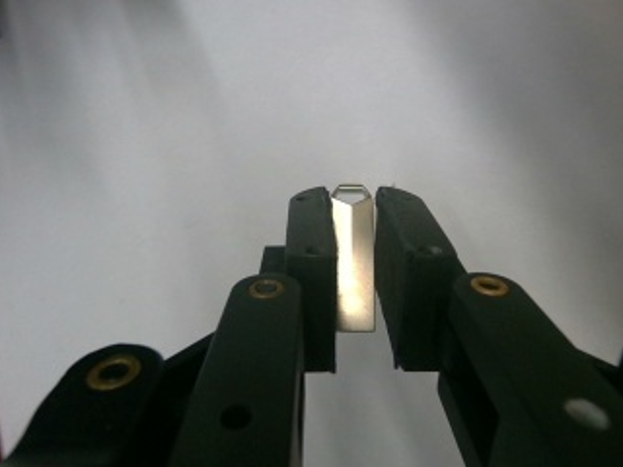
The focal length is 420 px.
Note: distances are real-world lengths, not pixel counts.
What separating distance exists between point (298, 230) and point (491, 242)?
74mm

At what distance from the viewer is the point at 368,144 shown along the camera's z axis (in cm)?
15.2

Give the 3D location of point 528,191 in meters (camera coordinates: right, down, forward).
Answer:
(0.069, -0.013, 0.133)

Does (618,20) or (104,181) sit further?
(104,181)

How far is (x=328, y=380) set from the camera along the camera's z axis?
0.137m

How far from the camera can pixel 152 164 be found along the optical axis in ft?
0.587

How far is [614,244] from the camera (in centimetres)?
12.2

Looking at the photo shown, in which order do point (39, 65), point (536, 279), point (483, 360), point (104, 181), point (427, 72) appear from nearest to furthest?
point (483, 360) < point (536, 279) < point (427, 72) < point (104, 181) < point (39, 65)

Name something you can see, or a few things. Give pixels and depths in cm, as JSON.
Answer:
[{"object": "thin shiny metal strip", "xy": [357, 263], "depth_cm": 9.5}]

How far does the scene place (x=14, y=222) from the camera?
0.195 metres

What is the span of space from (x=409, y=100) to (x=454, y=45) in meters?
0.026

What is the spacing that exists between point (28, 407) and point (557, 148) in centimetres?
21.7

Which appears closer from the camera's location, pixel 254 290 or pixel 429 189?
pixel 254 290

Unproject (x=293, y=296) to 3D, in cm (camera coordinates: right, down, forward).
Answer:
(-0.3, 1.1, 7.3)

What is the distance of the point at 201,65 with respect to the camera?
0.184 metres

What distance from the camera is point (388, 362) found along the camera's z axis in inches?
5.24

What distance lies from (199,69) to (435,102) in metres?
0.102

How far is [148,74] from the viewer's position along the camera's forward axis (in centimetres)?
19.2
